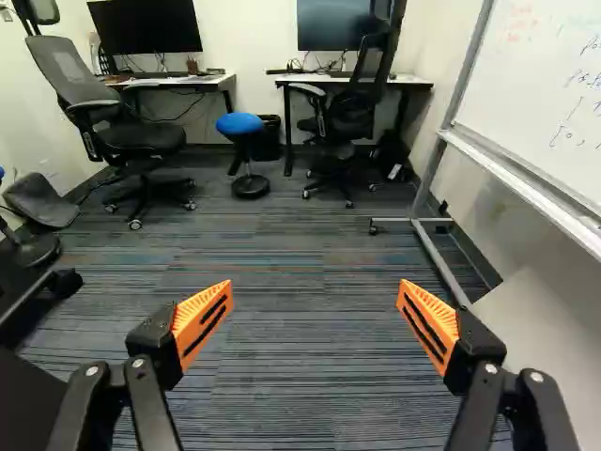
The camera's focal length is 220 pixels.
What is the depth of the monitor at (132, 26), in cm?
178.7
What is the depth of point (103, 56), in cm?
189.6
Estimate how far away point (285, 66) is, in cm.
210.6
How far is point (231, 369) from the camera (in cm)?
90.7
